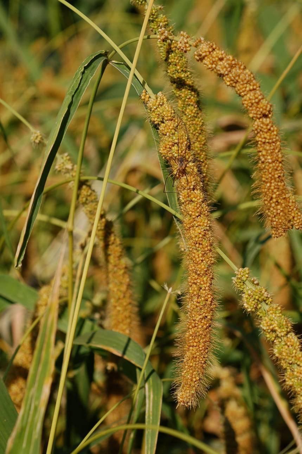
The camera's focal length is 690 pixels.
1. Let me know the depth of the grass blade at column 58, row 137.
38.8cm
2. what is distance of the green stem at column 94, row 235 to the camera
37.4cm
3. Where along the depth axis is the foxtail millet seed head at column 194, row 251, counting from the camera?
37.7cm
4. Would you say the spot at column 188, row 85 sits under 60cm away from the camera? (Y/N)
Y
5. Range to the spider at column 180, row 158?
37.7cm
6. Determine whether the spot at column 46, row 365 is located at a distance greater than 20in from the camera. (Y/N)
N
